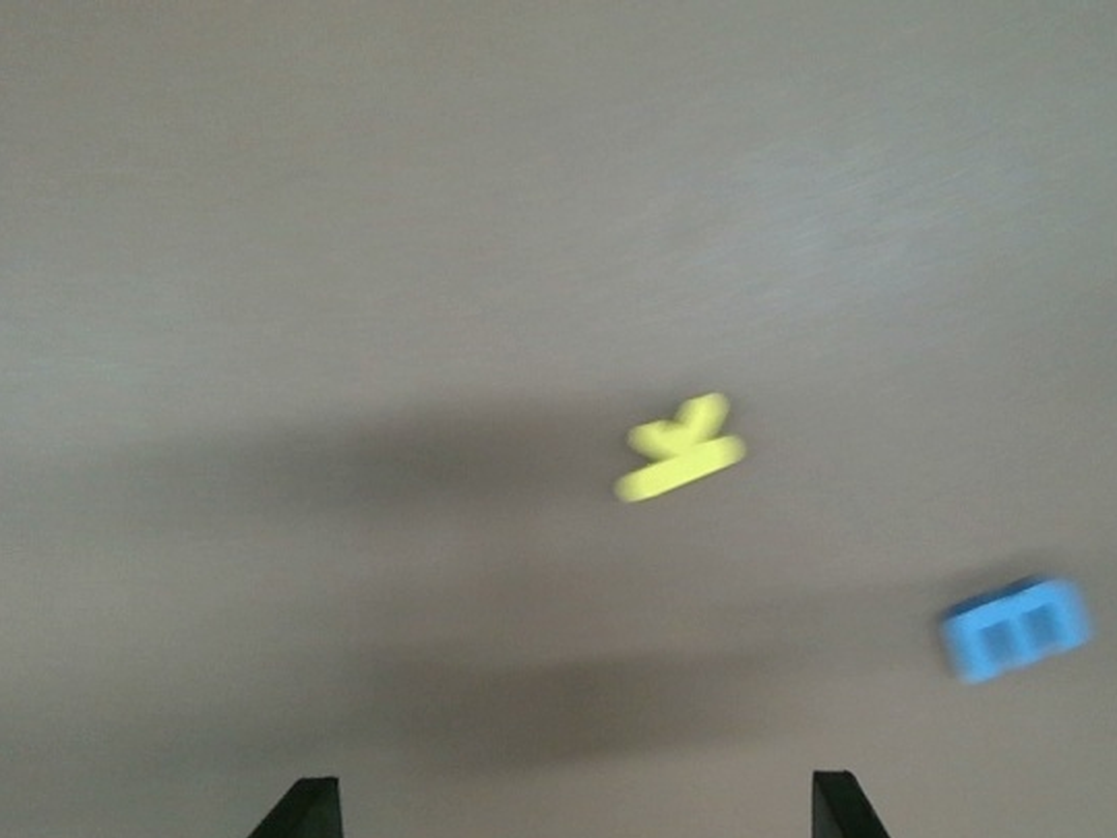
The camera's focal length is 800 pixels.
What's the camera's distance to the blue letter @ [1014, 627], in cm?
24.4 centimeters, roughly.

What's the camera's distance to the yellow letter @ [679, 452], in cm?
23.5 centimeters, roughly.

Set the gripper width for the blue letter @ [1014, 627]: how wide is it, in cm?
The blue letter @ [1014, 627]: about 2.5 centimeters.

